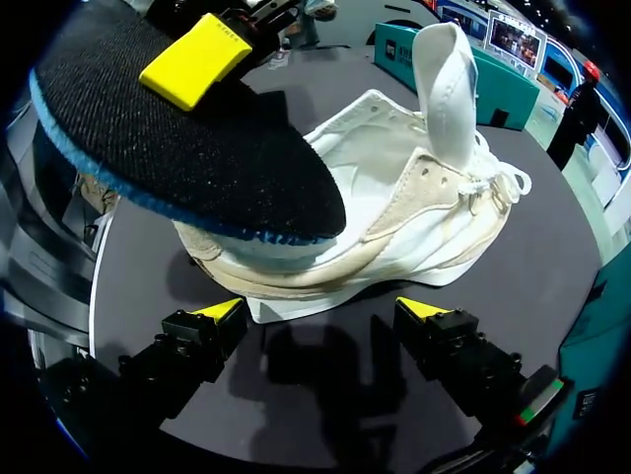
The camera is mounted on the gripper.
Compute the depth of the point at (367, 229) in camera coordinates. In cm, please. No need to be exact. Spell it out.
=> Eight centimetres.
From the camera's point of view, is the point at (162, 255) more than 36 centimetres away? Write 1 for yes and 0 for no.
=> 0
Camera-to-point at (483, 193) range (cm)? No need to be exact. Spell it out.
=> Twelve centimetres.
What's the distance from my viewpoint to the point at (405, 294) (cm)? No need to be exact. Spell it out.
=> Sixteen centimetres.
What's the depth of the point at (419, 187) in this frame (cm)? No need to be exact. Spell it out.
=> Eight centimetres.
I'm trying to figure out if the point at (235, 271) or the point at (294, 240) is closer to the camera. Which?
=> The point at (294, 240).
